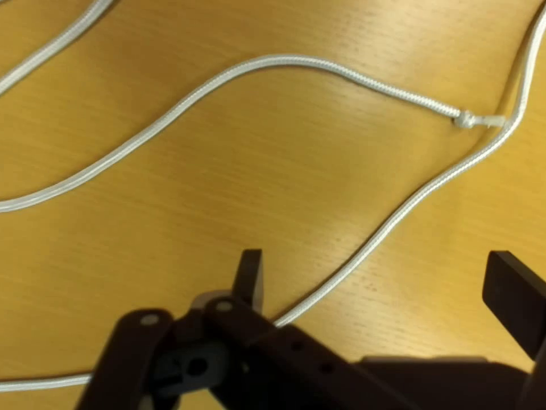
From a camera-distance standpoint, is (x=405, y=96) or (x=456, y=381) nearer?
(x=456, y=381)

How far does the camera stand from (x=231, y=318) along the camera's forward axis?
0.11 m

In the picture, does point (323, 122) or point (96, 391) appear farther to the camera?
point (323, 122)

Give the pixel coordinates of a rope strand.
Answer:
[406, 207]

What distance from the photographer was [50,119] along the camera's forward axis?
0.855 feet

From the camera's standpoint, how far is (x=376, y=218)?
259mm

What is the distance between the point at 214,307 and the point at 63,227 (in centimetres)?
20.0

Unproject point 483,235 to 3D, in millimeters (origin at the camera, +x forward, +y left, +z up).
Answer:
(257, -133, -19)

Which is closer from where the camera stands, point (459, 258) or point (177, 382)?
point (177, 382)

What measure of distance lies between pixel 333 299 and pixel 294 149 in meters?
0.10

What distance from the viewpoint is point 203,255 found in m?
0.27

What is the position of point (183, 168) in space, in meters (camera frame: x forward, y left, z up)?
(0.261, 0.055, 0.023)

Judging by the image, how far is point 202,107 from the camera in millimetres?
252

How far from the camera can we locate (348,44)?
239mm

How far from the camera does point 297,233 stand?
0.867ft

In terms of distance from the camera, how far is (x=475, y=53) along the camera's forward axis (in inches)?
9.23

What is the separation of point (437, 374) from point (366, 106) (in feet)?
0.60

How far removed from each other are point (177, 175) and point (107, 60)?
77 mm
